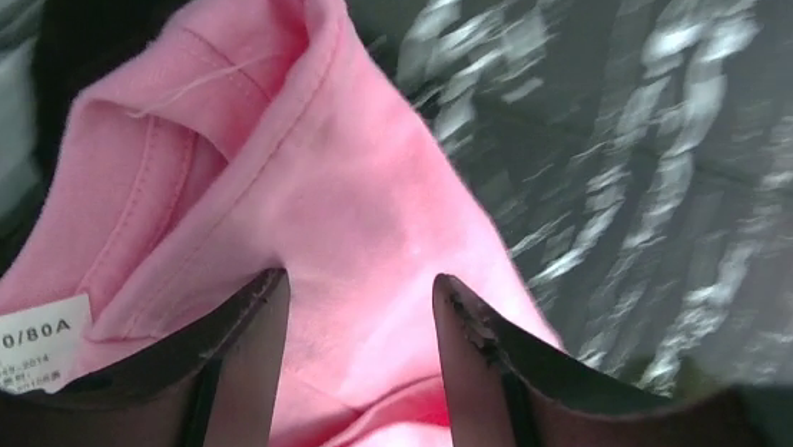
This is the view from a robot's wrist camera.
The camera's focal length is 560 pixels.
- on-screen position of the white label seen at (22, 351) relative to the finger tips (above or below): below
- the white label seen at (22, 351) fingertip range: 0.079 m
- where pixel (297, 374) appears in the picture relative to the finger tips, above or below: below
